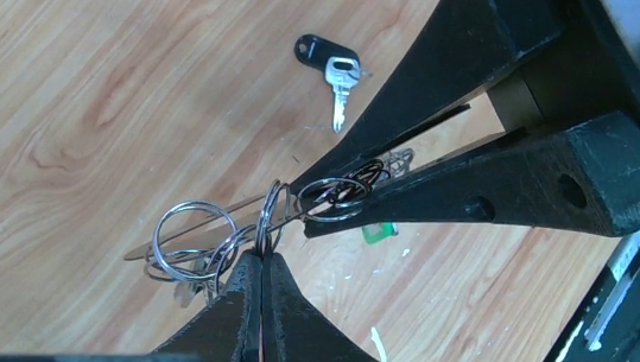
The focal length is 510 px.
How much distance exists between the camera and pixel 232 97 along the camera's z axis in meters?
0.352

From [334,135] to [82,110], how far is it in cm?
17.2

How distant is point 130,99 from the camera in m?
0.332

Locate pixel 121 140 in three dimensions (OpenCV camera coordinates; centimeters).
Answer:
(-13.1, -2.7, 32.8)

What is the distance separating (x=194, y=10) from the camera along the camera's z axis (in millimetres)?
350

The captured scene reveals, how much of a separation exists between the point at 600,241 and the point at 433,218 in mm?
332

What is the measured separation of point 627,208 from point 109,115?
304mm

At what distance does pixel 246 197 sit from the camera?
34.8cm

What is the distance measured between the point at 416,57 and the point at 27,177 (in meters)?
0.276

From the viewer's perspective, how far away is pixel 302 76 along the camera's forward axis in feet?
1.206

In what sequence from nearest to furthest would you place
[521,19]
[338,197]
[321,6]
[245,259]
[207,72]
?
[521,19]
[245,259]
[338,197]
[207,72]
[321,6]

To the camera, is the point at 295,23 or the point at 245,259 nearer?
the point at 245,259

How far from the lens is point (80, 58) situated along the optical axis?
1.068 feet

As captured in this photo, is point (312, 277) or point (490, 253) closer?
point (312, 277)

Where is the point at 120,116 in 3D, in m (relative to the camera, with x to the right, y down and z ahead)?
(-0.132, -0.043, 0.329)

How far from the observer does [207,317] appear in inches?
3.65

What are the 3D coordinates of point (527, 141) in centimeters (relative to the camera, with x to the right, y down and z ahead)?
(4.5, -0.8, 11.8)

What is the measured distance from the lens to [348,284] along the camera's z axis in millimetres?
362

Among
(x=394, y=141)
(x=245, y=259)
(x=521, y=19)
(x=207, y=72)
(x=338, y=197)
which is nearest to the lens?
(x=521, y=19)

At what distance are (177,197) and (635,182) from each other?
281mm

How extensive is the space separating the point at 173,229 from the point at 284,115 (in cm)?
10.9

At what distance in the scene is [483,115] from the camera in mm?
403

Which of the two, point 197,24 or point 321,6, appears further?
point 321,6
